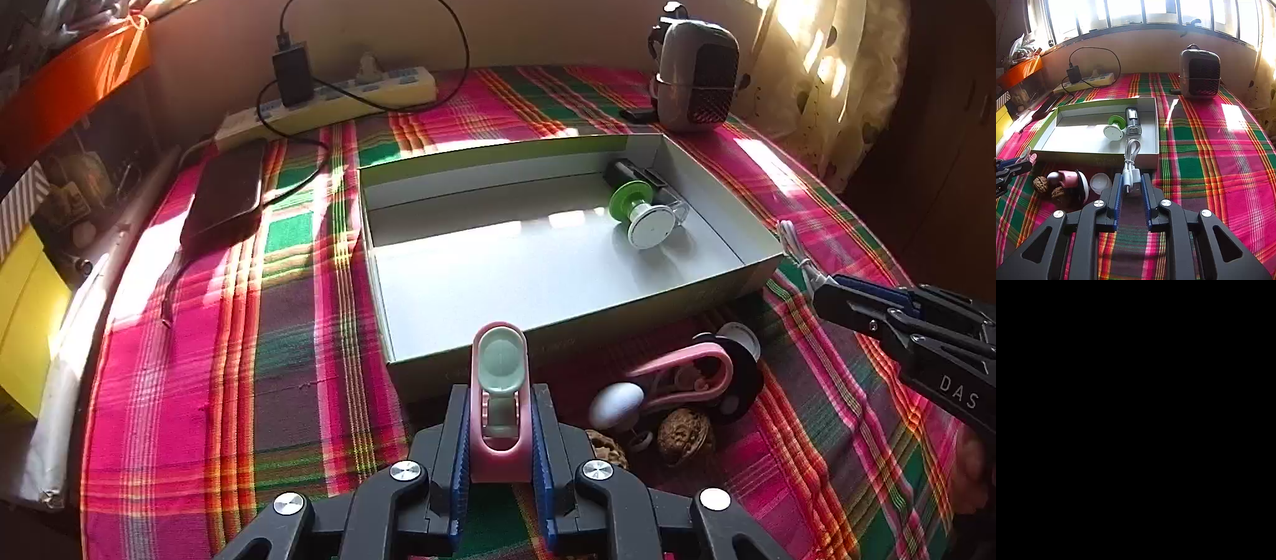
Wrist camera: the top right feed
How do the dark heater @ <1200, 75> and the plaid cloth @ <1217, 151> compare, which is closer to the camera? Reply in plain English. Between the dark heater @ <1200, 75> and the plaid cloth @ <1217, 151>, the one more in the foreground is the plaid cloth.
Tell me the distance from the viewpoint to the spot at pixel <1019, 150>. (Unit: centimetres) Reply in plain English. The distance between the lens and the spot at pixel <1019, 150> is 24.8 cm.
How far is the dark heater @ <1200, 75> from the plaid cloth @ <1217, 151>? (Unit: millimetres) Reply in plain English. The distance separating the dark heater @ <1200, 75> and the plaid cloth @ <1217, 151> is roughly 188 mm.
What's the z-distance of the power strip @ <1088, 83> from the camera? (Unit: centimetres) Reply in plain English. Relative to the camera, the power strip @ <1088, 83> sits at a depth of 43.6 cm.
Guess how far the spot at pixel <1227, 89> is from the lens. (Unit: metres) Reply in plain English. The camera is separated from the spot at pixel <1227, 89> by 0.385 m.
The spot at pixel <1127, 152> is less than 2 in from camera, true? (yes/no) No
